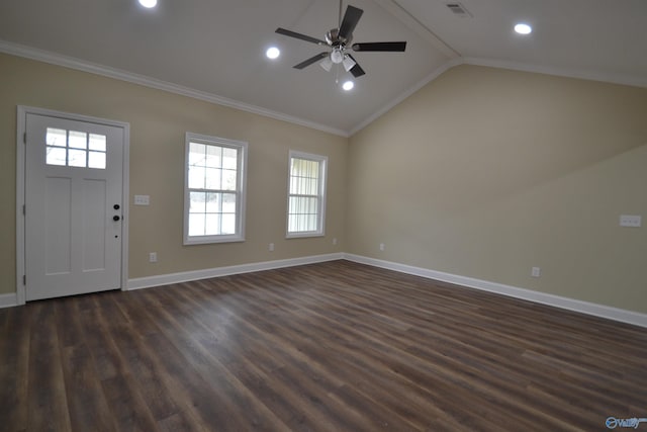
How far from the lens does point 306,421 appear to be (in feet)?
5.85

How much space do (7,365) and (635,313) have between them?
602 centimetres

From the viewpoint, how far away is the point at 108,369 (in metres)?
2.24

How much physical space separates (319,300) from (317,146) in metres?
3.39

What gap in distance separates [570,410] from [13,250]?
523cm

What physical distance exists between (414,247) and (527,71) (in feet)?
10.2

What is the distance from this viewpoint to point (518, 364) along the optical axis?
99.0 inches

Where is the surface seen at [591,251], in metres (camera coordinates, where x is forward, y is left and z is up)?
(3.81, -3.33, -0.44)

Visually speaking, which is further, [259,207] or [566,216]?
[259,207]

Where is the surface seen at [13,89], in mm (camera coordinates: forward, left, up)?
(3287, 3314, 1352)

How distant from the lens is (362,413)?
1871 mm

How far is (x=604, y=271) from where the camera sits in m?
3.73

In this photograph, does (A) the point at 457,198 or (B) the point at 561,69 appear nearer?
(B) the point at 561,69

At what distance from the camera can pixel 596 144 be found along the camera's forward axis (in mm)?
3783

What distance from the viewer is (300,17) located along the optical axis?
3686mm

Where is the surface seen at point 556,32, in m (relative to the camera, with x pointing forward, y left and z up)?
(3.23, -2.45, 1.92)

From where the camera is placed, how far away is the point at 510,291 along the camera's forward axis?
14.6 ft

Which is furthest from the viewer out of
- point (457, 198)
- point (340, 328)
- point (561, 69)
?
point (457, 198)

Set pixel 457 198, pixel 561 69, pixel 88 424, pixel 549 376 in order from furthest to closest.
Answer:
pixel 457 198, pixel 561 69, pixel 549 376, pixel 88 424

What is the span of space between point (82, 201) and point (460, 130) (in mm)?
5420

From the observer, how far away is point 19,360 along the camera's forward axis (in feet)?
7.61

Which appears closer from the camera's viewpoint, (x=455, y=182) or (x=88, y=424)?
(x=88, y=424)

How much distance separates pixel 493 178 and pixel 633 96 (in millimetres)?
1688
